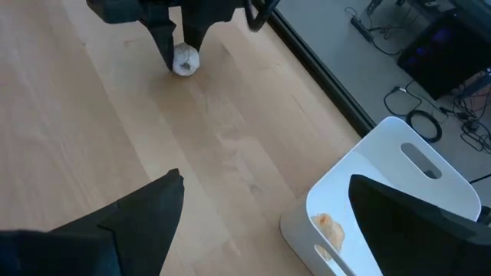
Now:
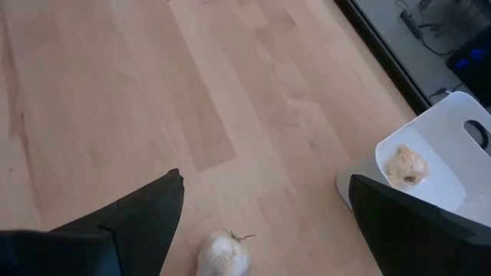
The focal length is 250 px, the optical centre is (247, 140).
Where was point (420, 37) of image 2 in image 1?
[371, 40]
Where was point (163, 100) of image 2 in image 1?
[77, 163]
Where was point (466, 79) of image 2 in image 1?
[416, 76]
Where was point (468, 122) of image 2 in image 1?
[405, 144]
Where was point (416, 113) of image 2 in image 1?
[359, 136]
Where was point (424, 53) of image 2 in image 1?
[377, 54]
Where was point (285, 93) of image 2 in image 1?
[221, 133]
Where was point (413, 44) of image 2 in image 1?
[365, 47]
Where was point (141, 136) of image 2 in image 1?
[50, 211]
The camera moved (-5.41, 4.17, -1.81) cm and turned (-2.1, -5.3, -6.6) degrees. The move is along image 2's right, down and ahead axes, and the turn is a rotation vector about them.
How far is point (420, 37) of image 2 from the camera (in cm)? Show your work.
Match in image 1: (371, 40)
Lens distortion: small
Corrected for the turn = (371, 40) rotated by (2.1, 5.3, 6.6) degrees = (416, 41)
Parallax in x = 416 - 420 = -4 px, too small to triangulate
Depth by eye ≈ 203.2 cm
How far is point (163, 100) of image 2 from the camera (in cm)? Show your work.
Match in image 1: (77, 163)
Lens distortion: small
Corrected for the turn = (77, 163) rotated by (2.1, 5.3, 6.6) degrees = (108, 136)
Parallax in x = 108 - 163 = -55 px
Pixels from centre = 108 - 247 = -139 px
Depth = (focal length * move right - pixels from centre * move ahead) / parallax = (250 * (-5.41) - (-139) * (-1.81)) / (-55) = (-1352.5 - 251.59) / (-55) = -1604.09 / (-55) = 29.2 cm
